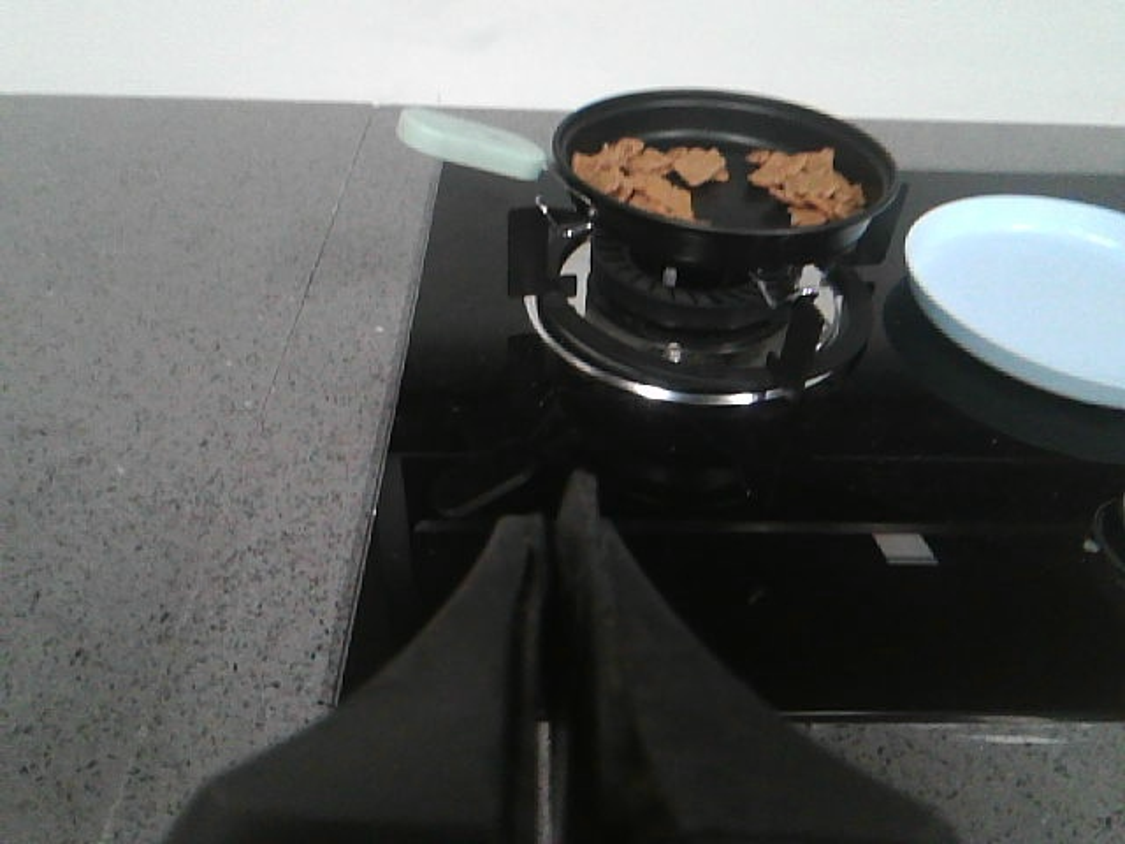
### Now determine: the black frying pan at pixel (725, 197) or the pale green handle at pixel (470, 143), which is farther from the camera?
My answer is the black frying pan.

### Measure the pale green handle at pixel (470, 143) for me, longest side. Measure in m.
0.063 m.

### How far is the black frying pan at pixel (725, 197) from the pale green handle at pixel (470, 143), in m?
approx 0.138 m

